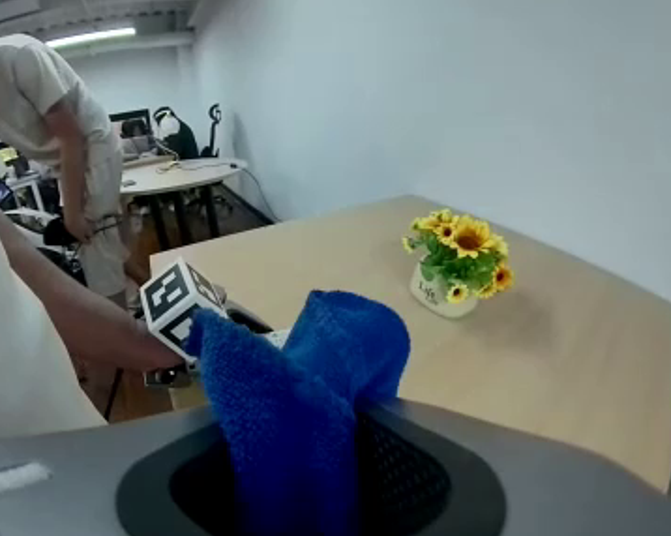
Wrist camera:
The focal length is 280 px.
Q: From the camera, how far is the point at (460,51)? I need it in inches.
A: About 28.0 inches
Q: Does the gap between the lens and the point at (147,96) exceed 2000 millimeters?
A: Yes
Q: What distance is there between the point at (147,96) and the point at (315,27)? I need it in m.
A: About 4.158 meters
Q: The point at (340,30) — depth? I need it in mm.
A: About 1076 millimeters
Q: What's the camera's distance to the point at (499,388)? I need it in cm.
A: About 31.8 centimeters
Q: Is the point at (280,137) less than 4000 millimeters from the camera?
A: Yes
